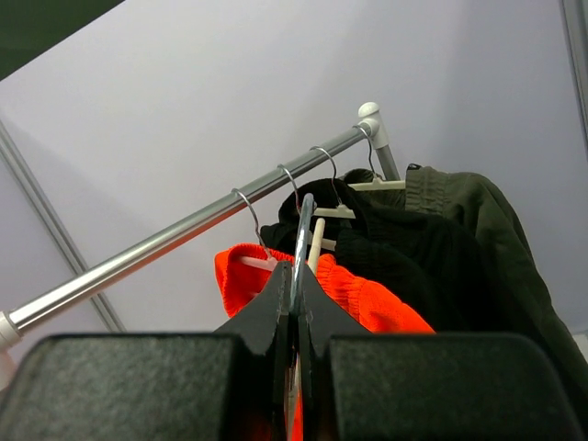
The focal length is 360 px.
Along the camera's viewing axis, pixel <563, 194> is 25.2 in out.
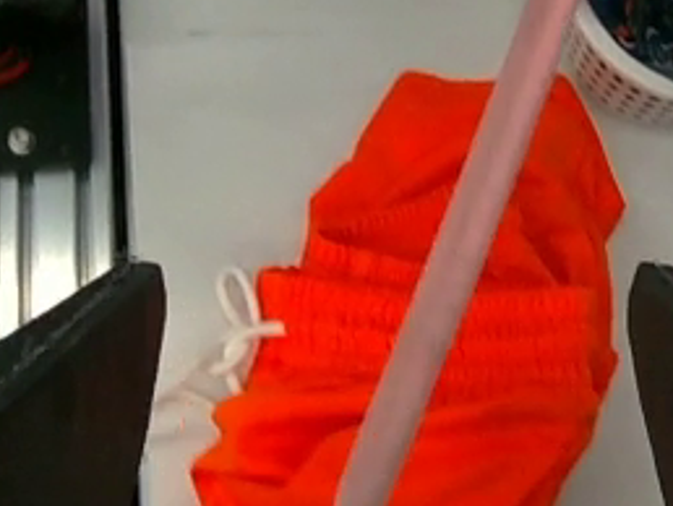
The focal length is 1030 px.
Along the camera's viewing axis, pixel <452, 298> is 8.2 in out.
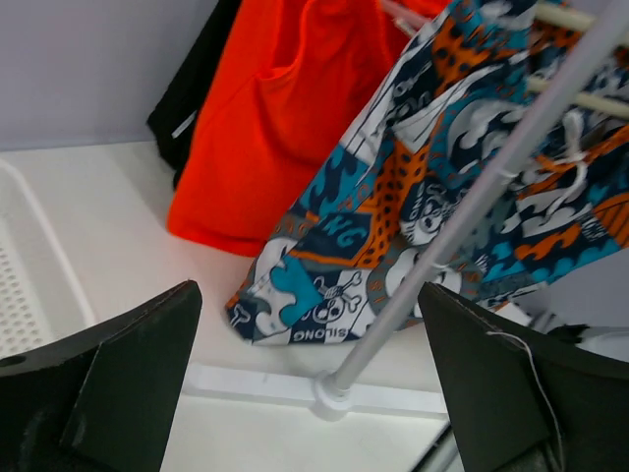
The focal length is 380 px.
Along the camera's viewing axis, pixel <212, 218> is 22.8 in out.
